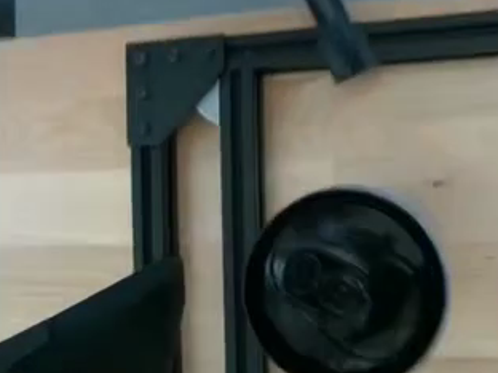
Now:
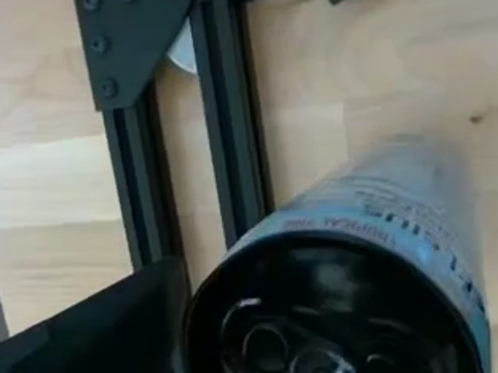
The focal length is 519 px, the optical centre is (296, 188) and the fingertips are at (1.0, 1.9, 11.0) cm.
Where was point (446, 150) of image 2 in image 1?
[413, 205]
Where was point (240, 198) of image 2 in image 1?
[240, 232]
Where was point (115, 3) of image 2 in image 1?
[161, 63]
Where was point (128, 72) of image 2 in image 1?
[161, 117]
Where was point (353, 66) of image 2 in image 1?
[344, 134]
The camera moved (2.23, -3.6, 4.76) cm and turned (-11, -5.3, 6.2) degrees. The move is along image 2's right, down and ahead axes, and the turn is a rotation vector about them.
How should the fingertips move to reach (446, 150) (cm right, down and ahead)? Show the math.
In image 1: (413, 205)
Lens distortion: small
Without the rotation = (413, 205) rotated by (11, 5.3, -6.2) degrees = (463, 88)
Shift in y = 88 − 150 = -62 px
Pixels from centre = 88 − 188 = -100 px
Depth = (focal length × move down − pixels from centre × move ahead) / shift = (519 × (-3.6) − (-100) × 4.76) / (-62) = (-1868.4 − (-476)) / (-62) = -1392.4 / (-62) = 22.5 cm
Right of the camera = (x − centre x) × depth / focal length = (446 − 296) × 22.5 / 519 = 6.5 cm
Down from the camera = (y − centre y) × depth / focal length = (150 − 188) × 22.5 / 519 = -1.6 cm
Offset = (right, down, depth) − fingertips = (6.5, -1.6, 22.5) − (1.0, 1.9, 11.0) = (5.5, -3.5, 11.5) cm
Is that point where the fingertips would close? no
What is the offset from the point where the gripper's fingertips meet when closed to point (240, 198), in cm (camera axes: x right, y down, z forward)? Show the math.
In image 1: (240, 232)
Lens distortion: small
Without the rotation = (240, 232) rotated by (11, 5.3, -6.2) degrees = (288, 135)
Shift in y = 135 − 198 = -63 px
Pixels from centre = 135 − 188 = -53 px
Depth = (focal length × move down − pixels from centre × move ahead) / shift = (519 × (-3.6) − (-53) × 4.76) / (-63) = (-1868.4 − (-252.28)) / (-63) = -1616.12 / (-63) = 25.7 cm
Right of the camera = (x − centre x) × depth / focal length = (240 − 296) × 25.7 / 519 = -2.8 cm
Down from the camera = (y − centre y) × depth / focal length = (198 − 188) × 25.7 / 519 = 0.5 cm
Offset = (right, down, depth) − fingertips = (-2.8, 0.5, 25.7) − (1.0, 1.9, 11.0) = (-3.8, -1.4, 14.7) cm
Is that point where the fingertips would close? no
